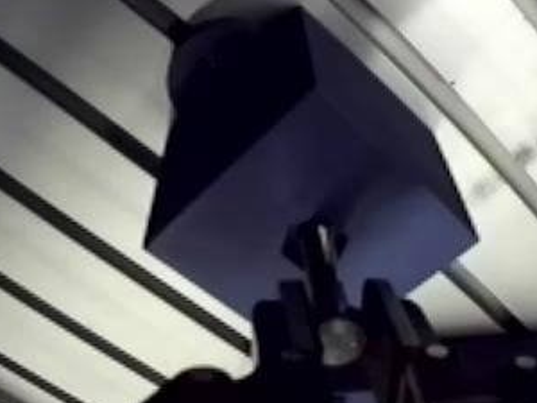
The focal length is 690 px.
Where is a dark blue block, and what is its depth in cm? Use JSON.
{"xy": [298, 145], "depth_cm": 18.6}
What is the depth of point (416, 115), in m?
0.252
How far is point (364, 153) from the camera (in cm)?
18.7
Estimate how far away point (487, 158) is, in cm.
27.0
